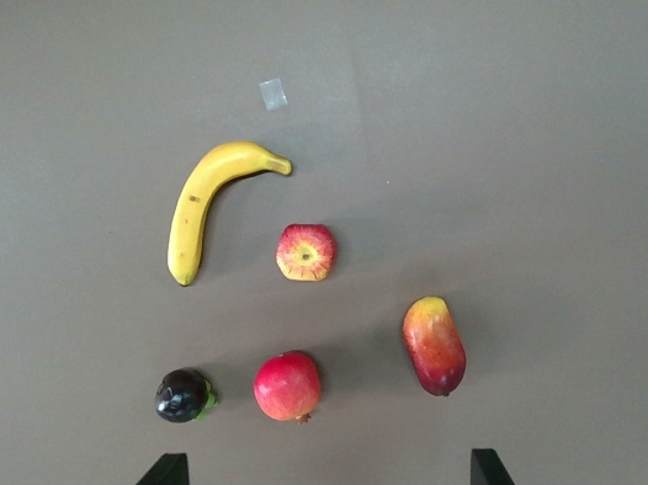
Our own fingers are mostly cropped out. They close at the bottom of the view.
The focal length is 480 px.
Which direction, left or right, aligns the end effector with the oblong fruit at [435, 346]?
right

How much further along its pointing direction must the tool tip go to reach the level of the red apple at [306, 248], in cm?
35.4 cm

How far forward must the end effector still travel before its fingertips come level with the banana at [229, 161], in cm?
36.3 cm

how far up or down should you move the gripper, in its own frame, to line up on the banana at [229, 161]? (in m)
0.159 m up

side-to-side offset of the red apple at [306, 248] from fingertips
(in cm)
5.2 cm to the left

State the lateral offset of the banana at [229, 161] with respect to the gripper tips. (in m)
0.134 m to the left

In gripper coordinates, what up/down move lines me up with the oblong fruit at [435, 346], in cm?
4.5 cm down

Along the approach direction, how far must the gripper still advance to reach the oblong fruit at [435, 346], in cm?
37.7 cm

